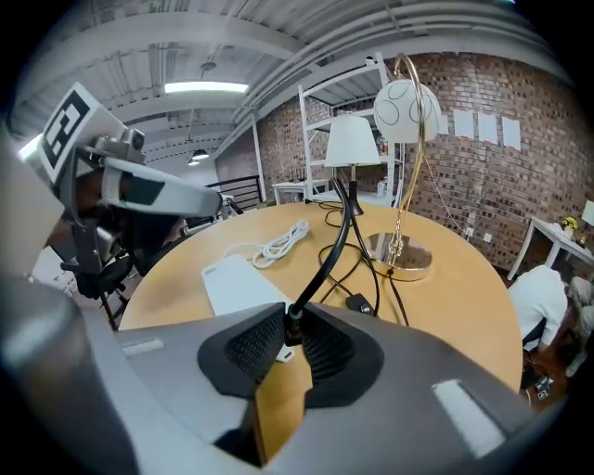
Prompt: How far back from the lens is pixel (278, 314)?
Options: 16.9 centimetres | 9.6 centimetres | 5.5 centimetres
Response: 9.6 centimetres

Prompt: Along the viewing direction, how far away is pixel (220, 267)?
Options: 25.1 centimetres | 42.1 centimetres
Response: 25.1 centimetres

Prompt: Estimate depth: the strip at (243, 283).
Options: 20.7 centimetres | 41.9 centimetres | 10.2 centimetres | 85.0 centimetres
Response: 20.7 centimetres

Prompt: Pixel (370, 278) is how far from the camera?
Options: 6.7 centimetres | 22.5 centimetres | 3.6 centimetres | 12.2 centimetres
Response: 22.5 centimetres

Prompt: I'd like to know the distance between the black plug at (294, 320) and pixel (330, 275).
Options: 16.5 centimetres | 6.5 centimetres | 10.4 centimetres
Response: 16.5 centimetres

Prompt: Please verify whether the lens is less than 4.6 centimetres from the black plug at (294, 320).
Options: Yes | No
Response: No

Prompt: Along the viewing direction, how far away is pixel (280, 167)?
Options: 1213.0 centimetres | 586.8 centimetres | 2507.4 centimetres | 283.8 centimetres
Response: 283.8 centimetres

